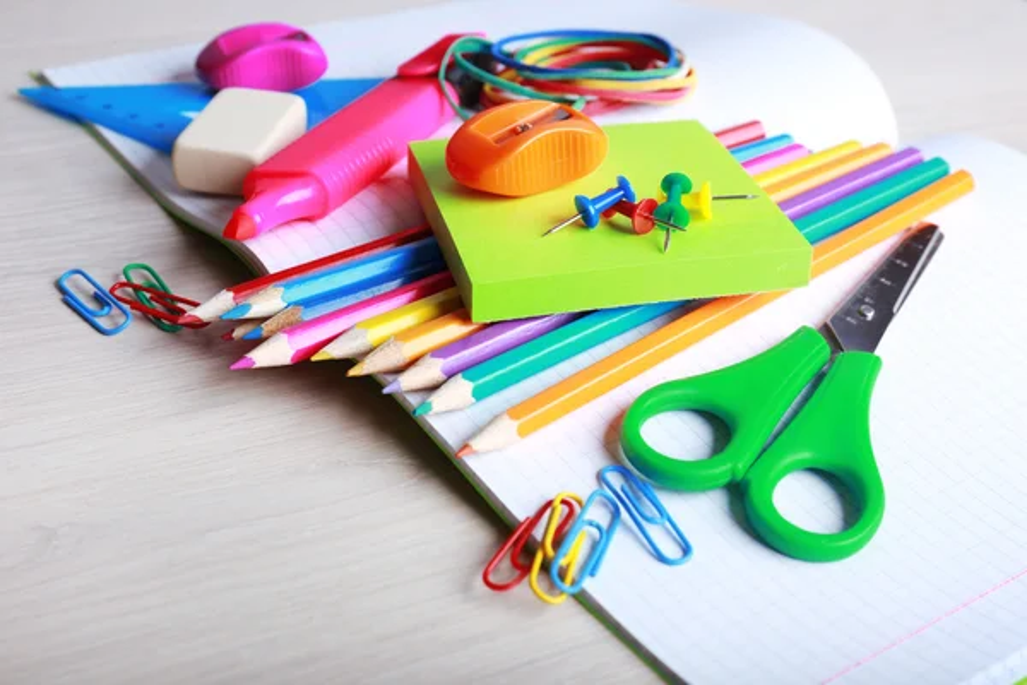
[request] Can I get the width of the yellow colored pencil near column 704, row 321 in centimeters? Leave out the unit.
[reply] 0.7
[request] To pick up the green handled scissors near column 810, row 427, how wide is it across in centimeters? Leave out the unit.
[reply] 5.4
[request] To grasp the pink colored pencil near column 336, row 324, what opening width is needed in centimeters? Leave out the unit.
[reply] 0.7
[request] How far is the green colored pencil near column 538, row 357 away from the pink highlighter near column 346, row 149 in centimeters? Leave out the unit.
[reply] 11.7
